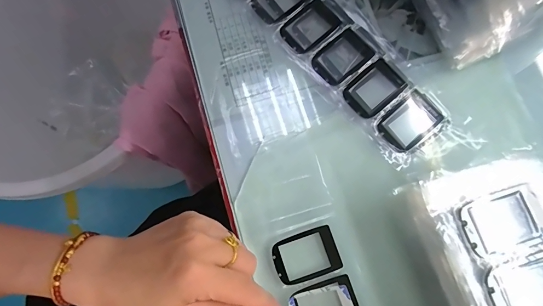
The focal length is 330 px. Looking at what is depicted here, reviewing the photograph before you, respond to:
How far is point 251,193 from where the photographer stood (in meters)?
0.281

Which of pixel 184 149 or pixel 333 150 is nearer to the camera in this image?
pixel 333 150

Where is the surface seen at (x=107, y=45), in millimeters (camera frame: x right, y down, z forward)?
(-436, -284, 870)

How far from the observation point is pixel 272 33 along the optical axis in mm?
305

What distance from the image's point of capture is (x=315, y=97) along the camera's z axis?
0.292 metres

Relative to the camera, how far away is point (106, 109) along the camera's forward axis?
0.906 metres

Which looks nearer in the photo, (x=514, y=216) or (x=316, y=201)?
(x=514, y=216)

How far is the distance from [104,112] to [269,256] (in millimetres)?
817

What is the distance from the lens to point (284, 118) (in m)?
0.292

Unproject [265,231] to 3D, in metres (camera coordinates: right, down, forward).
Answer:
(-0.005, 0.065, 0.270)

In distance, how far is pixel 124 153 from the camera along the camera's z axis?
0.487 m

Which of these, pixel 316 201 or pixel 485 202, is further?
pixel 316 201

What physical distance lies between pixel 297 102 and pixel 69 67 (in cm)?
83.5

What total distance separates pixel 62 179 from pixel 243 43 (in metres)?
0.360

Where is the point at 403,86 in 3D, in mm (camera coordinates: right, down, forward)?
(116, -59, 289)

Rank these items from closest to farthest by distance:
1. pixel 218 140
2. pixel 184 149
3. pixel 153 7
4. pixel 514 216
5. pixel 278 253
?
pixel 514 216 < pixel 278 253 < pixel 218 140 < pixel 184 149 < pixel 153 7

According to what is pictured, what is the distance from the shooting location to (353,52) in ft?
0.980

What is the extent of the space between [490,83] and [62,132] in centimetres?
97.0

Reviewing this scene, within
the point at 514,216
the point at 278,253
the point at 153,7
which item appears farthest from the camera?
the point at 153,7

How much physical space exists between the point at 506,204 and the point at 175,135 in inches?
17.34

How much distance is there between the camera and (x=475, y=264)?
0.200 m

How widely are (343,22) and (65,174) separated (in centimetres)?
43.9

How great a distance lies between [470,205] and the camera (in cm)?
20.7
